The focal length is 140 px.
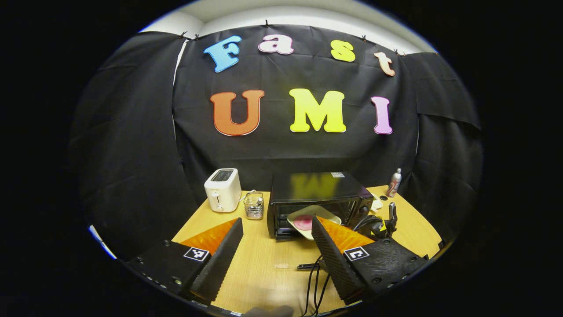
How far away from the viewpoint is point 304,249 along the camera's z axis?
1.168ft

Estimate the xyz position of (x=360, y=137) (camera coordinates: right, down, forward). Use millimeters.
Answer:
(476, -167, 730)

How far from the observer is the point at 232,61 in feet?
1.89

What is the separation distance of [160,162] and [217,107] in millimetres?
461

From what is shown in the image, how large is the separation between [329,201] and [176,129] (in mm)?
852

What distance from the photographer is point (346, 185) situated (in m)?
0.41

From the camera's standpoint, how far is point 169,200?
1.925 feet

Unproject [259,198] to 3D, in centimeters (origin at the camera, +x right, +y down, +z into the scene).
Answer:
(-8.5, 17.3, 55.8)

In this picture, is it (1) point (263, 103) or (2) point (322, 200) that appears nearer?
(2) point (322, 200)

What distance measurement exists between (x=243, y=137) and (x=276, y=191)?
1.466ft

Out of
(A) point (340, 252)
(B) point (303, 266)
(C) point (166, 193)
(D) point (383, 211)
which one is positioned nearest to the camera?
(A) point (340, 252)

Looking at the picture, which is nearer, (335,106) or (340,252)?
(340,252)

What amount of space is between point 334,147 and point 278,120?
1.170 feet

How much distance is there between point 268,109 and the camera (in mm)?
692

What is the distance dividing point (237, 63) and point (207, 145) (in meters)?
0.57

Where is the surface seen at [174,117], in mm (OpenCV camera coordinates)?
(-616, -294, 607)

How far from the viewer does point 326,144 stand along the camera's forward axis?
0.75m

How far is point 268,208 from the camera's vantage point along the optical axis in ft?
1.16

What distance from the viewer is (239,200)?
0.62m

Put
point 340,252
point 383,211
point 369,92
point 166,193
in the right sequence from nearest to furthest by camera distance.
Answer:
point 340,252
point 383,211
point 166,193
point 369,92

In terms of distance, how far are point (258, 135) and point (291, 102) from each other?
0.27m

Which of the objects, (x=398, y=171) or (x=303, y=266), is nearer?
(x=303, y=266)

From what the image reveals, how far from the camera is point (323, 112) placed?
0.71 m
